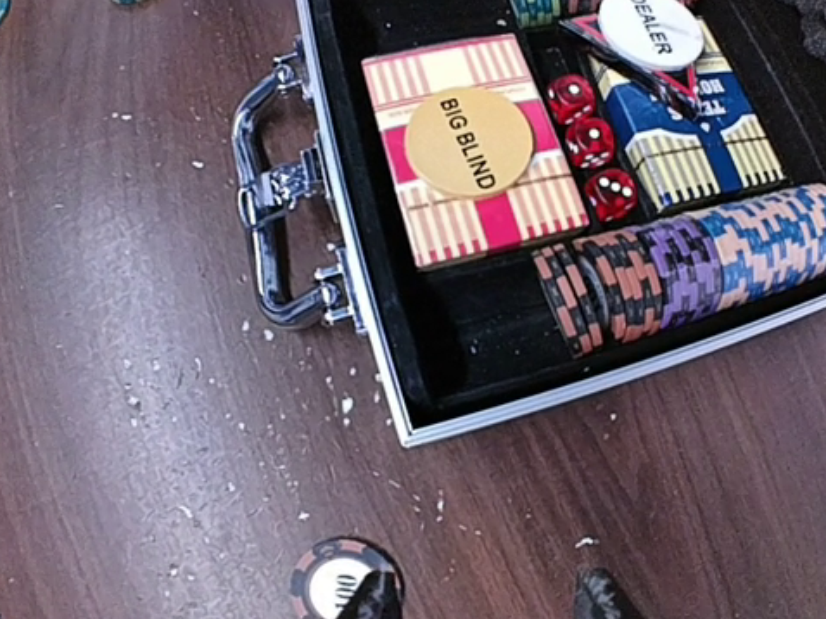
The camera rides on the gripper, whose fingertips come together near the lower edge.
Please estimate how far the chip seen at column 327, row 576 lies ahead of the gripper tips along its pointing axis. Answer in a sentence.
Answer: The chip seen at column 327, row 576 is 6.7 centimeters ahead.
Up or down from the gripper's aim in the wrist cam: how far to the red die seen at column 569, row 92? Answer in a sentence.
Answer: That's 6.6 centimeters up, gripper frame.
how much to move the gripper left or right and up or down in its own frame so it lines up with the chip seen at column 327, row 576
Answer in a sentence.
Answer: Shift 5.6 centimeters to the left and 8.4 centimeters down.
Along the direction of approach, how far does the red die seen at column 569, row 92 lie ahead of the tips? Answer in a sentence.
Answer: The red die seen at column 569, row 92 is 18.2 centimeters ahead.
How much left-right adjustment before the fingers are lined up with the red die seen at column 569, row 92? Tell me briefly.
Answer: Roughly 3.5 centimeters to the right.
